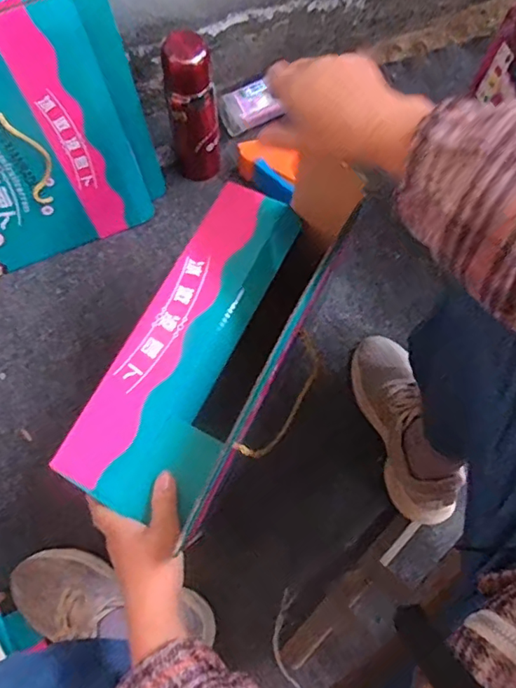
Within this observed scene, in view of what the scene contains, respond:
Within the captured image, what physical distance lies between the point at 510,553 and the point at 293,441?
388 millimetres

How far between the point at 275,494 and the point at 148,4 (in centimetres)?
68.8

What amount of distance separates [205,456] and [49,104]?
474 mm

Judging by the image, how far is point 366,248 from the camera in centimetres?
80.0

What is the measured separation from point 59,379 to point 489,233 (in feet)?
2.054

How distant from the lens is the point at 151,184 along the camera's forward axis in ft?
2.627

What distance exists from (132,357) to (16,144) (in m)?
0.365

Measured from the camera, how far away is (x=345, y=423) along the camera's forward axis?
0.758 metres

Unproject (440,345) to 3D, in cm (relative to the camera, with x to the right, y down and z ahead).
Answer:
(20.7, 0.1, 58.1)

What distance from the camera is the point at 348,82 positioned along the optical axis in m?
0.381

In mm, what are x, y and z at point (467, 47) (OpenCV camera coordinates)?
(387, -547, 948)

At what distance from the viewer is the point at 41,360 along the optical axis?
0.759m

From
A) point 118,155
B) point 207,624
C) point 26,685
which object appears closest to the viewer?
point 26,685

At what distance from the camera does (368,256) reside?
79.7 cm

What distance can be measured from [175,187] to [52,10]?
323 mm

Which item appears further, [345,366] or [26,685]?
[345,366]

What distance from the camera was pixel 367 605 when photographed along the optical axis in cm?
66.4

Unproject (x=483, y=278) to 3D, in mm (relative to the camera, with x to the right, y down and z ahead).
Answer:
(144, -42, 327)

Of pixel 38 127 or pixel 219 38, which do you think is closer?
pixel 38 127

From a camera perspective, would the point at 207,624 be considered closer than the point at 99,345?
Yes

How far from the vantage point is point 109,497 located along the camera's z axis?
44.5cm

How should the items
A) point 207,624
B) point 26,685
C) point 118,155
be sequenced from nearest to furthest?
point 26,685
point 207,624
point 118,155

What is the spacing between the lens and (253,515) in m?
0.721
